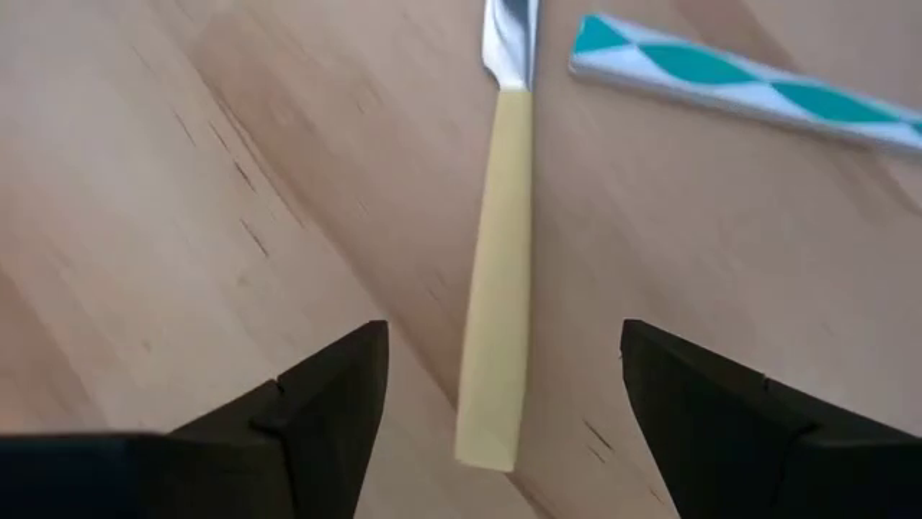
Question: In photo terms, if a rope tied to the teal-and-white handle is pulled leftwards, does the teal-and-white handle move away from the centre or toward the centre?
A: toward the centre
B: away from the centre
Answer: A: toward the centre

Question: Turning the picture 90 degrees anticlockwise into portrait, which half would hold the teal-and-white handle, the bottom or top?
A: top
B: bottom
Answer: A: top

